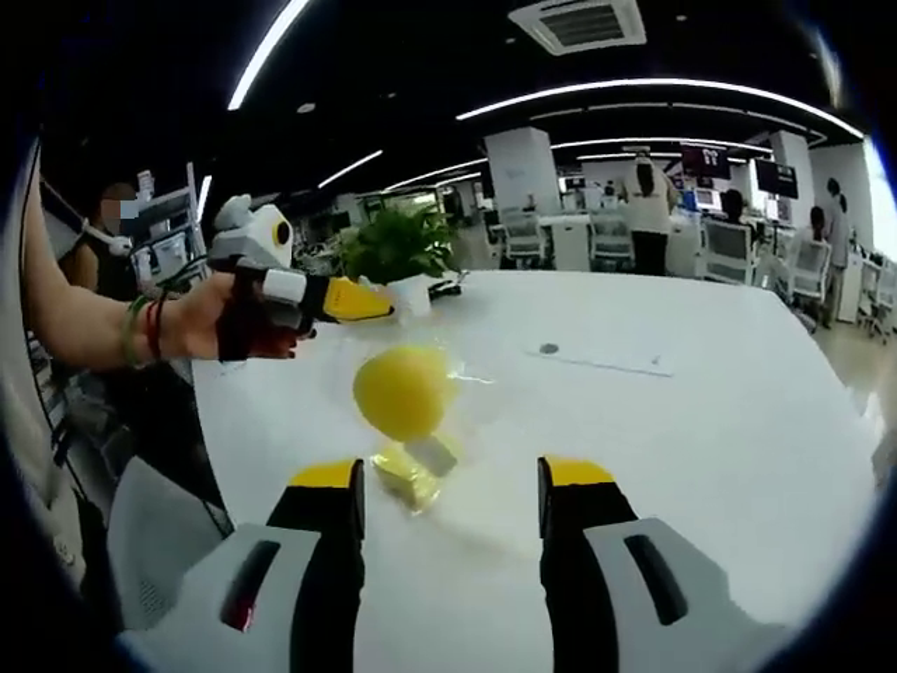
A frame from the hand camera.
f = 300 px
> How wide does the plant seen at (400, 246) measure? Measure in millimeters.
187 millimeters
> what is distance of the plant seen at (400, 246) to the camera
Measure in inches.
29.5 inches
